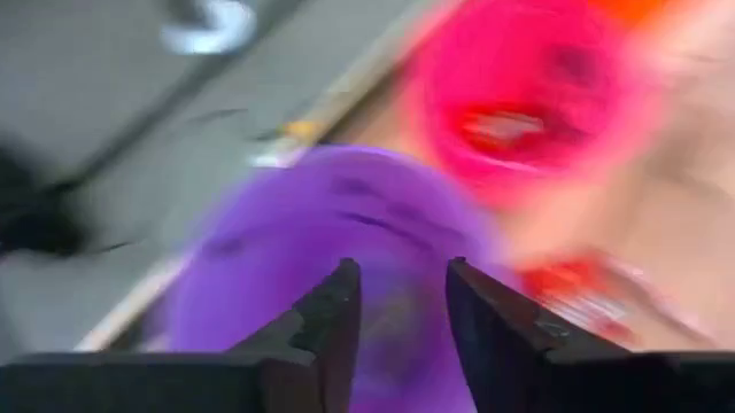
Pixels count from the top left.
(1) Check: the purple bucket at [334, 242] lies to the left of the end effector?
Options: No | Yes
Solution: Yes
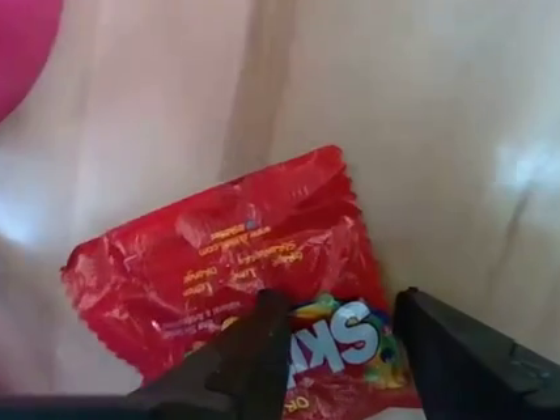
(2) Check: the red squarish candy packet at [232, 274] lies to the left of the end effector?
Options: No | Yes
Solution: Yes
